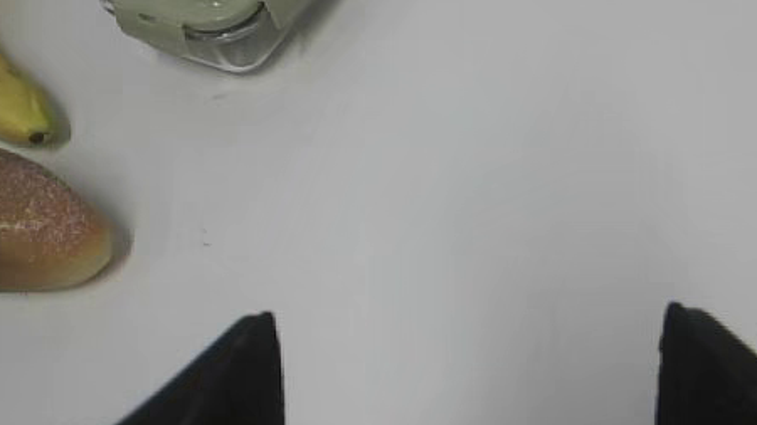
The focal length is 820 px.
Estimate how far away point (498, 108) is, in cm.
43.1
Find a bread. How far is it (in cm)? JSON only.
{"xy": [14, 229], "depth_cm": 35.8}
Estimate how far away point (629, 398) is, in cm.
33.5
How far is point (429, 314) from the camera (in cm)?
36.6
